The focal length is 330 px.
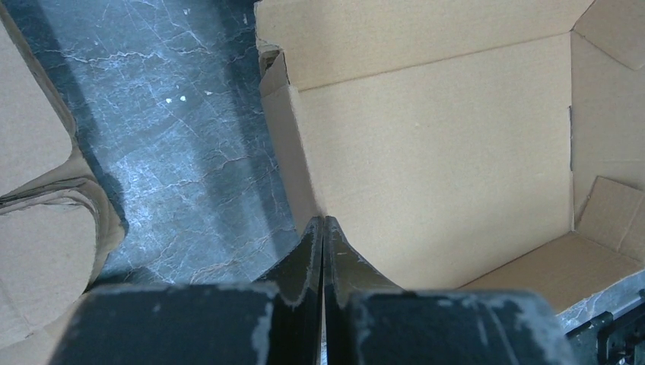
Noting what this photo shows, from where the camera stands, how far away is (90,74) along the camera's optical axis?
16.1 centimetres

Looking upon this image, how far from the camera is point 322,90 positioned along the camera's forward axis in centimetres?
19.8

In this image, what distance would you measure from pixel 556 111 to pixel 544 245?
119 millimetres

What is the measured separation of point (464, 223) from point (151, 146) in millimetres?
223

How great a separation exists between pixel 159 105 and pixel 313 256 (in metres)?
0.13

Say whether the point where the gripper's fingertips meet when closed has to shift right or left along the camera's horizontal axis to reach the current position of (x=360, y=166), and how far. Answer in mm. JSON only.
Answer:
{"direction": "right", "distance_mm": 23}

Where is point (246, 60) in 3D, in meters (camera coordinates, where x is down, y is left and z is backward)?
(-0.070, 0.046, -0.186)

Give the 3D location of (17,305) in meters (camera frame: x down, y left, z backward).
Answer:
(0.055, 0.140, -0.148)

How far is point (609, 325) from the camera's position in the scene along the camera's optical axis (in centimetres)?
35.9

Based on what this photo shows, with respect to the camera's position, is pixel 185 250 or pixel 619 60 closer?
pixel 185 250

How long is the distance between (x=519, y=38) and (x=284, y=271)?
9.94 inches

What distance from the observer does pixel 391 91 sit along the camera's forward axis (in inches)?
8.45

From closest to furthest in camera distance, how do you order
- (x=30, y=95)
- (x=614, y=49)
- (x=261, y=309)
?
1. (x=261, y=309)
2. (x=30, y=95)
3. (x=614, y=49)

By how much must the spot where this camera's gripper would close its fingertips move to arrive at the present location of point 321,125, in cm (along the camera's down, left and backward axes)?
(-5.4, 0.2, -5.3)

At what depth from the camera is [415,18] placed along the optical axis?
0.606ft

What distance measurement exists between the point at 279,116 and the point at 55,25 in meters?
0.11

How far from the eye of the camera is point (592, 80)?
0.852 feet

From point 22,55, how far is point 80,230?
7.4cm

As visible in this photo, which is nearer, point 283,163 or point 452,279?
point 283,163

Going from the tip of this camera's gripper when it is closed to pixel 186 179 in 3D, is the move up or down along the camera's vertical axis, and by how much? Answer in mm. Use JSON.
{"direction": "up", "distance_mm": 21}

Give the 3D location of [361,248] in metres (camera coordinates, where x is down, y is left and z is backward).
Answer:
(0.045, -0.023, -0.226)

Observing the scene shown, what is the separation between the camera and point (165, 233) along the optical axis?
0.604ft

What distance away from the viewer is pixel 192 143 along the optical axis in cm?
18.2

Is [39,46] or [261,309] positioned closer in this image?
[261,309]

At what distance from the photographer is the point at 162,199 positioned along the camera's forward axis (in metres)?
0.18

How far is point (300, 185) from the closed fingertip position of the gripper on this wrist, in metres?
0.02

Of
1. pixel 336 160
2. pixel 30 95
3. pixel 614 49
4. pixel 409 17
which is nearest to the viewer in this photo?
pixel 30 95
